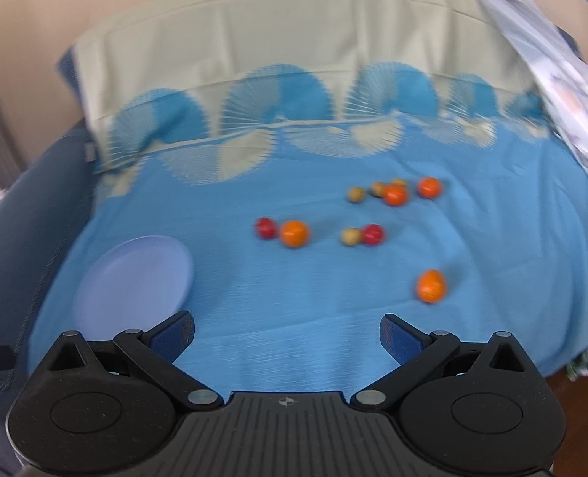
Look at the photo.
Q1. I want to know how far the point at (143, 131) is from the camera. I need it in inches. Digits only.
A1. 21.8

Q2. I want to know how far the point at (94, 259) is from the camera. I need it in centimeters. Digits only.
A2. 40.7

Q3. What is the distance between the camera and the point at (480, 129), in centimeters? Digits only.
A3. 57.7

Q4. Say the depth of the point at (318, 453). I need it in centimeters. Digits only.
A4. 4.0

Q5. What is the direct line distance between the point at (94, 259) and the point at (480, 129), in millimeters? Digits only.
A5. 897

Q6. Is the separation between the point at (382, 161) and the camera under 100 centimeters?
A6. yes

